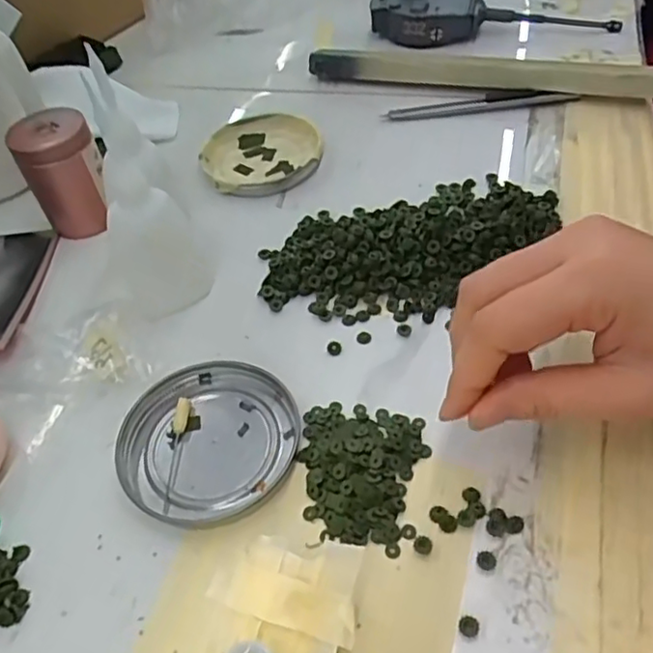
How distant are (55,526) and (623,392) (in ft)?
0.758

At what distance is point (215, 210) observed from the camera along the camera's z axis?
39.4cm

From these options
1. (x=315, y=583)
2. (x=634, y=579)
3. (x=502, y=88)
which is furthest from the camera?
(x=502, y=88)

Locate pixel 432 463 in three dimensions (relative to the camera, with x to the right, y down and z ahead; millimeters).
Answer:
(45, 58, 269)

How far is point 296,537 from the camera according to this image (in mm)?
255

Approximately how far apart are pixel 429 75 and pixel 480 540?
1.093 feet

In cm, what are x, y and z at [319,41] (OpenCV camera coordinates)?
(-0.7, -25.9, 57.8)

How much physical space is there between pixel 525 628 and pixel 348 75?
388mm

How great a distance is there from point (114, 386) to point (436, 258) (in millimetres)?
175

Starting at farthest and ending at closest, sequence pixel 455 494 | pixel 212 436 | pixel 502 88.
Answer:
1. pixel 502 88
2. pixel 212 436
3. pixel 455 494

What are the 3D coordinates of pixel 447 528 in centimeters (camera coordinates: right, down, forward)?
(4.7, 7.9, 24.9)

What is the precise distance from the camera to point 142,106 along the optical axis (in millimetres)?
471

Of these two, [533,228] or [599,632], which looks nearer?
[599,632]

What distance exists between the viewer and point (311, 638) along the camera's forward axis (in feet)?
0.654

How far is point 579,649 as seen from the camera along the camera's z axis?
219 millimetres

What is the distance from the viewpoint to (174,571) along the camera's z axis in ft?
0.822

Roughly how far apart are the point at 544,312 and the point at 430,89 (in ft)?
0.954

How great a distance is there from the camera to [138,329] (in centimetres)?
33.4

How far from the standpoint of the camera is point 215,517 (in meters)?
0.262

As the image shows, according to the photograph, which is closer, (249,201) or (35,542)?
(35,542)

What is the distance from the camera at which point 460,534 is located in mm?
248

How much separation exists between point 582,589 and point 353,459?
97 mm

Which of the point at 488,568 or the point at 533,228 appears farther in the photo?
the point at 533,228
